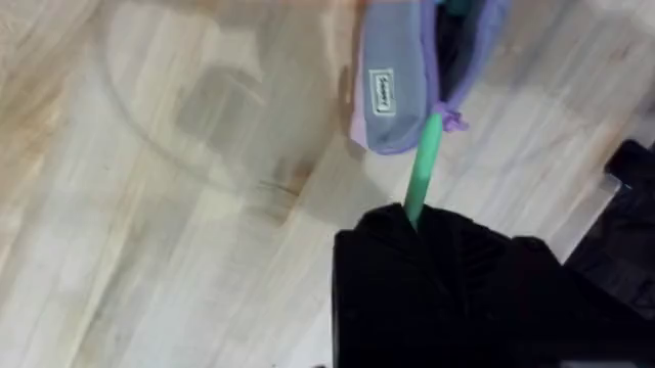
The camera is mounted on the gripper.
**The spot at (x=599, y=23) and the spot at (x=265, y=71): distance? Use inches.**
13.8 in

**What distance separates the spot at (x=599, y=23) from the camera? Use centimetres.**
38.8 cm

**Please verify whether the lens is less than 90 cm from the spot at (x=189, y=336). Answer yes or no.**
yes

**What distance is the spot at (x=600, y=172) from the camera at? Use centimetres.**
45.1 cm

